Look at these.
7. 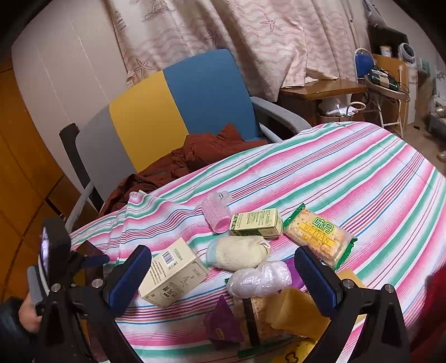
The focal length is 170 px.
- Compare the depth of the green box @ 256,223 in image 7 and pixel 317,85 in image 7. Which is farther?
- Checking the green box @ 256,223 in image 7 against pixel 317,85 in image 7, the farther from the camera turns out to be pixel 317,85 in image 7.
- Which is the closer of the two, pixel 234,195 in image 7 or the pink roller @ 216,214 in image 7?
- Out of pixel 234,195 in image 7 and the pink roller @ 216,214 in image 7, closest to the camera is the pink roller @ 216,214 in image 7.
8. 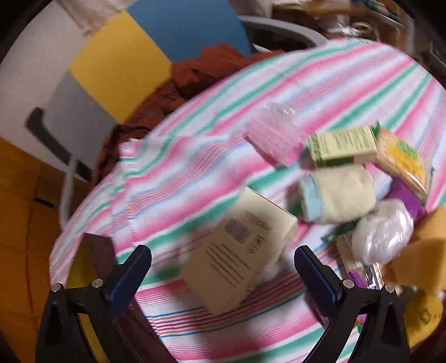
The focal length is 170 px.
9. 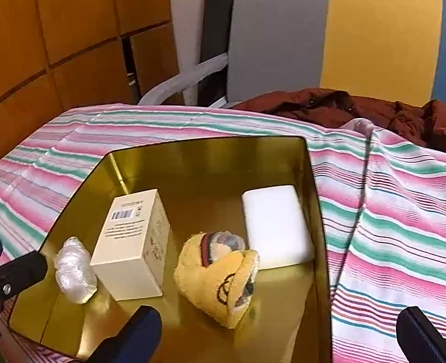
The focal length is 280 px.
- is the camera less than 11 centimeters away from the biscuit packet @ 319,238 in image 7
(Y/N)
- N.
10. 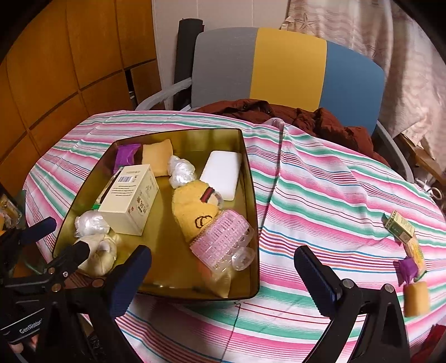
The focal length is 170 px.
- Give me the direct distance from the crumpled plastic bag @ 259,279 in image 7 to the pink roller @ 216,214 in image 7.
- In the real scene, the crumpled plastic bag @ 259,279 in image 7 and the pink roller @ 216,214 in image 7 are separated by 13.1 centimeters, point to point.
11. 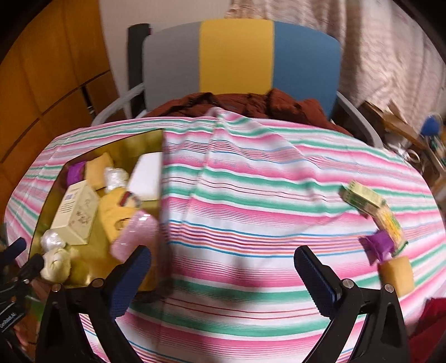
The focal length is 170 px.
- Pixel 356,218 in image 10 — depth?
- The camera depth at pixel 356,218 in image 10 is 21.6 centimeters.
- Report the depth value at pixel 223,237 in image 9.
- The distance from the camera to pixel 223,237 in image 9 is 19.6 centimeters.
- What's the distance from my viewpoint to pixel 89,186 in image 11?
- Pixel 89,186 in image 11 lies at roughly 20.9 centimeters from the camera.
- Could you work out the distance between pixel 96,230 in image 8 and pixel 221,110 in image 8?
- A string stretched from pixel 96,230 in image 8 to pixel 221,110 in image 8 would measure 30.7 centimeters.
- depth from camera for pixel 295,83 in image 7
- The distance from the camera to pixel 295,83 in image 7 is 66.1 centimeters.
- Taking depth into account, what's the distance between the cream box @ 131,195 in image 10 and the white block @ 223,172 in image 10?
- The Euclidean distance from the cream box @ 131,195 in image 10 to the white block @ 223,172 in image 10 measures 13.1 centimeters.
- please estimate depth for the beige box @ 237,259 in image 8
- The estimated depth of the beige box @ 237,259 in image 8 from the camera is 11.2 centimeters.
